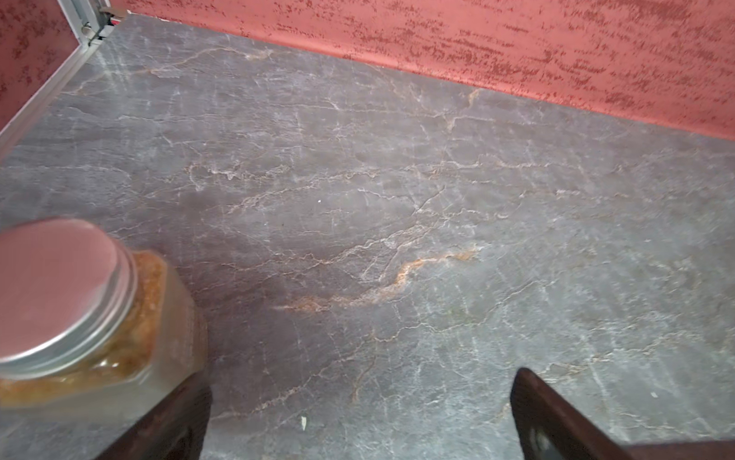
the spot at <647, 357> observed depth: 26.1 cm
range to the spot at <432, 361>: 21.8 cm
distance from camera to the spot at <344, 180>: 28.1 cm
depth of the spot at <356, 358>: 20.7 cm
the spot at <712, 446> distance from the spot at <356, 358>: 26.8 cm
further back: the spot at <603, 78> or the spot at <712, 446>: the spot at <603, 78>
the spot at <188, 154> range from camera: 25.6 cm
